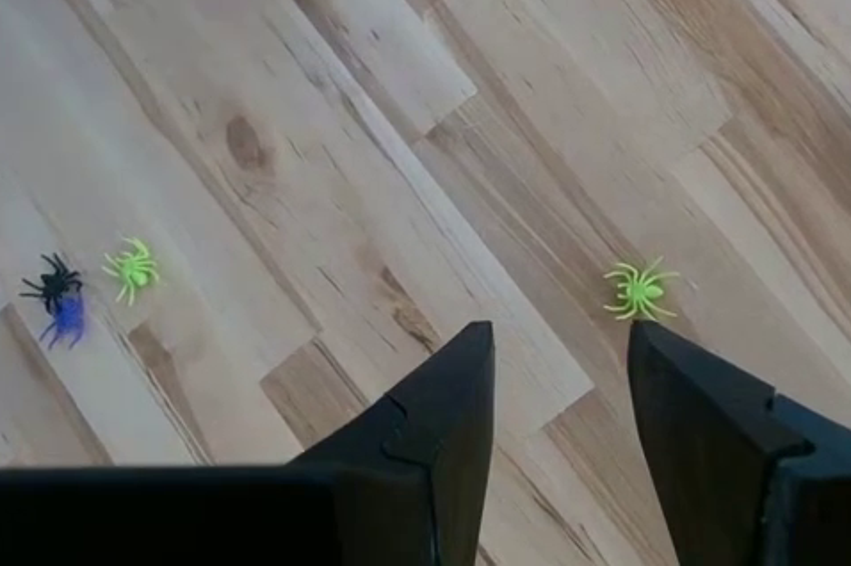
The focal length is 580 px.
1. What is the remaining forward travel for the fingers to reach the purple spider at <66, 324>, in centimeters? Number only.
17.3
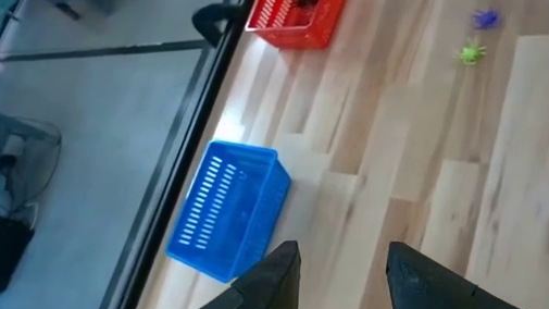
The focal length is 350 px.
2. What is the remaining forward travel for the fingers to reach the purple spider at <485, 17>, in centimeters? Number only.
33.3
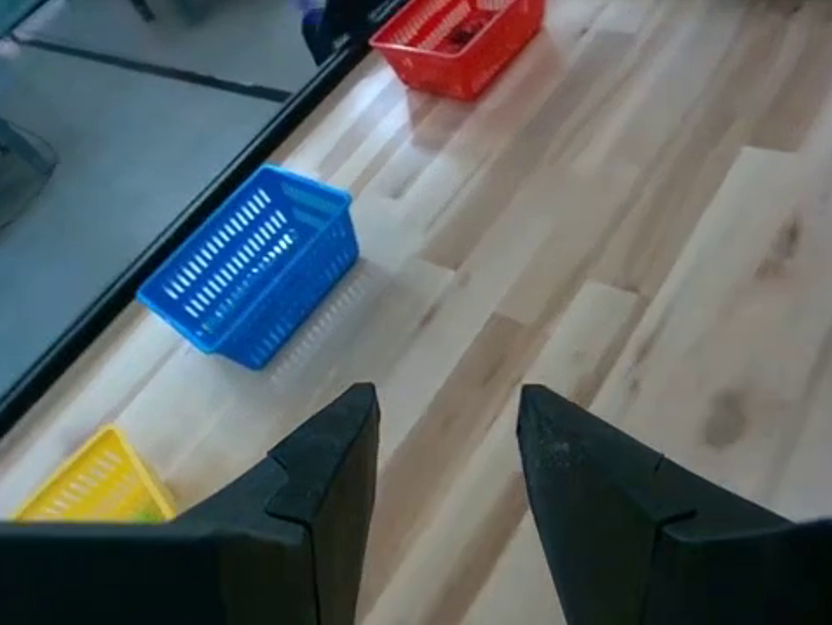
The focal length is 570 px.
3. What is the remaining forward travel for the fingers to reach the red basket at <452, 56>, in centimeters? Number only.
42.8
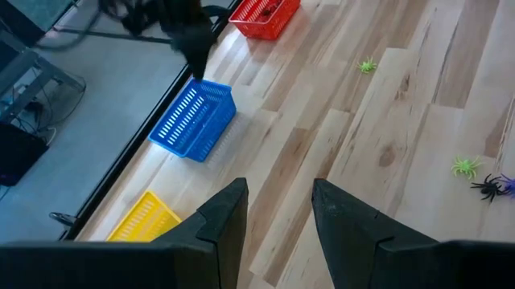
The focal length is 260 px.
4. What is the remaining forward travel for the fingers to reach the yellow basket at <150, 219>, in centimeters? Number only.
27.1
